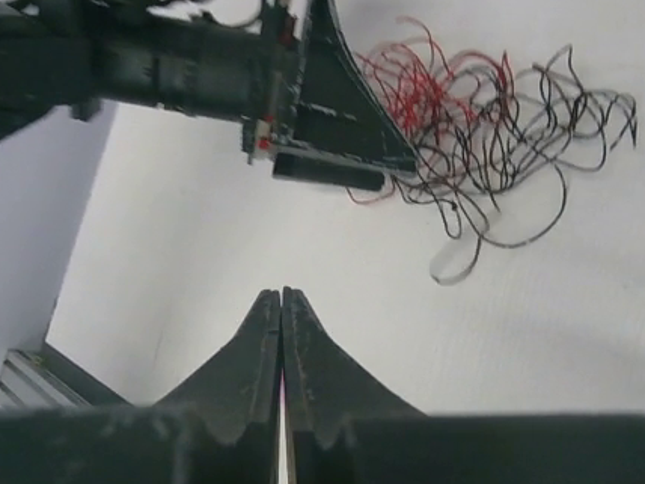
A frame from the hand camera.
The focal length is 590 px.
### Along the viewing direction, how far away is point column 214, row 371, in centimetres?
9.3cm

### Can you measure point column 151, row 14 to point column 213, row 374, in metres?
0.279m

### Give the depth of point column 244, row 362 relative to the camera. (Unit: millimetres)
96mm

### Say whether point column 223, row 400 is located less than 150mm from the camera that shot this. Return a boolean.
True

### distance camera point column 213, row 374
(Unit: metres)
0.091m

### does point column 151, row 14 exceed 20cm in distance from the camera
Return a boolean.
True

